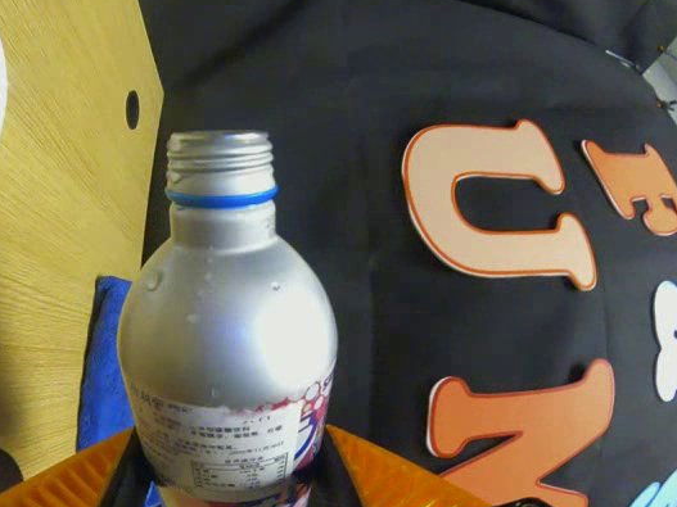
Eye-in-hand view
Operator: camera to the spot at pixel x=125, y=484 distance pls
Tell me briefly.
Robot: Roughly 92 mm.
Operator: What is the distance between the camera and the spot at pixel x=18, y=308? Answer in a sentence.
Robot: It's about 225 mm away.
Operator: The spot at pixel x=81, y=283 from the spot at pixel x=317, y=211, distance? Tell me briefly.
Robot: Around 339 mm.
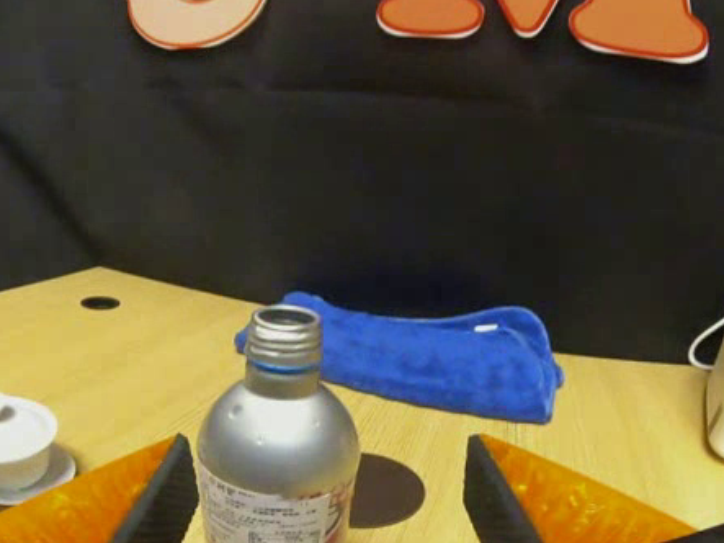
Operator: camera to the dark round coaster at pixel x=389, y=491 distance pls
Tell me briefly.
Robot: Roughly 361 mm.
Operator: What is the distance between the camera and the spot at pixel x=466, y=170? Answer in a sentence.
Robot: It's about 592 mm away.
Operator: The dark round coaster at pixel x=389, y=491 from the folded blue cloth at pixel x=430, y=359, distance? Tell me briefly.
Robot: Around 203 mm.
